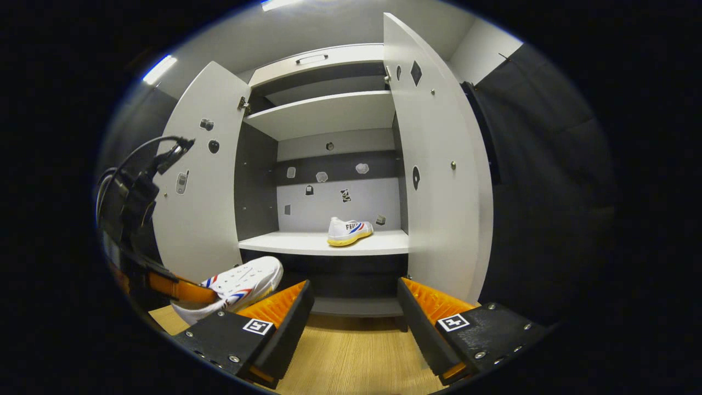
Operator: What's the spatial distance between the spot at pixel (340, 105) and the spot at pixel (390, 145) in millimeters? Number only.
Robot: 290
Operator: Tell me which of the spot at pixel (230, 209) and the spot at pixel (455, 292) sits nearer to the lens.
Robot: spot at pixel (455, 292)
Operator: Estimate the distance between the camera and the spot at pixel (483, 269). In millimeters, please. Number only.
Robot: 103
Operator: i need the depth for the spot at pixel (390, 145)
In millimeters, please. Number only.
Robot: 673
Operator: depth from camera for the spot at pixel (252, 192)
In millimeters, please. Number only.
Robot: 554
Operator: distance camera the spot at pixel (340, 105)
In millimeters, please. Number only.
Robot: 473
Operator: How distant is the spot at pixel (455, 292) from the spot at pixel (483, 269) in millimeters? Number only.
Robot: 53
